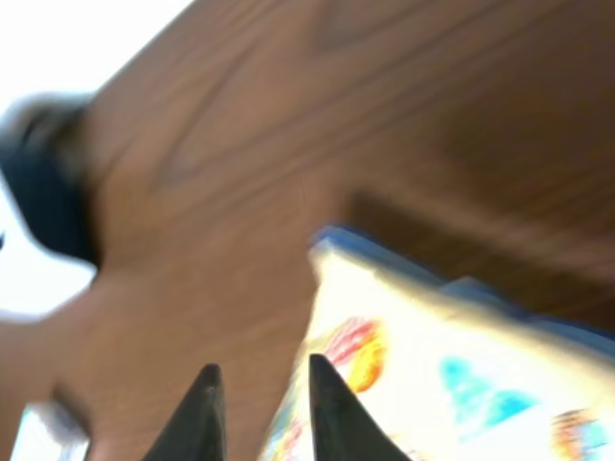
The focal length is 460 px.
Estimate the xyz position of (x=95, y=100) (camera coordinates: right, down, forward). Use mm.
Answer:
(-167, -103, 339)

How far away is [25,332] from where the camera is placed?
346mm

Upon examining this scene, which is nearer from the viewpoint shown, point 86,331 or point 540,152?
point 540,152

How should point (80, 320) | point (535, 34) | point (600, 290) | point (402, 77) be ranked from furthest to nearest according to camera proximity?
1. point (80, 320)
2. point (402, 77)
3. point (535, 34)
4. point (600, 290)

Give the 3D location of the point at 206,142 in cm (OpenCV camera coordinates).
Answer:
(-6.3, -5.5, 27.8)

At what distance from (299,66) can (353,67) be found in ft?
0.11

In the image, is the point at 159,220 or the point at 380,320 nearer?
the point at 380,320

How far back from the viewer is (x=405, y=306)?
0.17 m

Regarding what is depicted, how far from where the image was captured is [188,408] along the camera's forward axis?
0.228 ft

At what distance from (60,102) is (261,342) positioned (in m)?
0.26

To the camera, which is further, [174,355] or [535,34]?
[174,355]

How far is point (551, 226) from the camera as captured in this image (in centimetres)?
18.8

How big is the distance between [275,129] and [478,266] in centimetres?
12.8

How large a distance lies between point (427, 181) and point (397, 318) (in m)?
0.07

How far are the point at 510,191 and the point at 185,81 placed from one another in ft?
0.68

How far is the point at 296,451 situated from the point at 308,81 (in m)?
0.18

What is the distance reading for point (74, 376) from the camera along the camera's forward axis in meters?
0.31

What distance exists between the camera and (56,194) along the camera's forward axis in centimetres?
30.9

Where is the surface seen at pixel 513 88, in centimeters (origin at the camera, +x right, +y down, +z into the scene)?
(8.5, -5.9, 20.1)

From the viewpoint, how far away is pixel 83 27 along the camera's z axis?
291mm

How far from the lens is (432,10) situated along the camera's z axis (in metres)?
0.22

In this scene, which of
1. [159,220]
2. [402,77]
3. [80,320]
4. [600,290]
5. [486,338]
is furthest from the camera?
[80,320]

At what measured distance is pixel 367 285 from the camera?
18.1 cm
